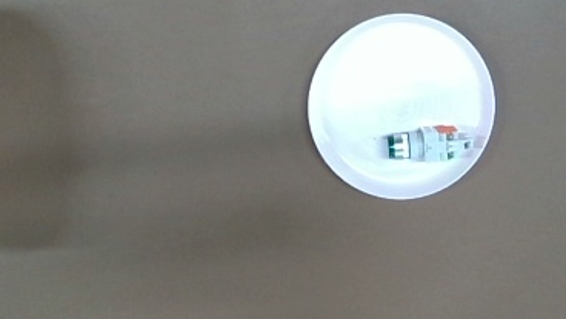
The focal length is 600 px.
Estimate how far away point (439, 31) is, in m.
0.583
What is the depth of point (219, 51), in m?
0.600
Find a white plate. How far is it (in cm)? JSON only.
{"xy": [403, 73], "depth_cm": 59.7}
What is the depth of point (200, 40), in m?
0.599
